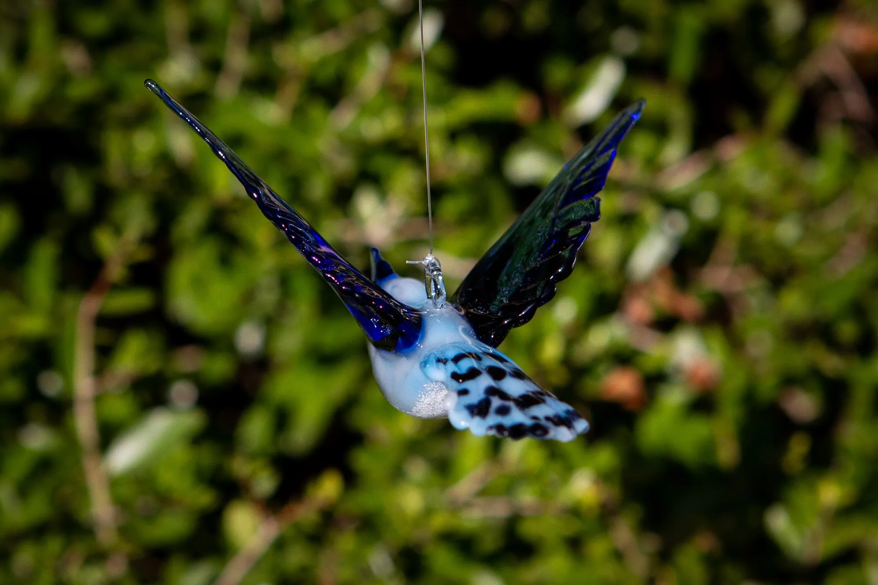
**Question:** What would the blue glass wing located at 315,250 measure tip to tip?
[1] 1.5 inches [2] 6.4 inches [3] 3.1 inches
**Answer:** 3

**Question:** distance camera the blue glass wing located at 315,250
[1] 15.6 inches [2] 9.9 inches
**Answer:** 2

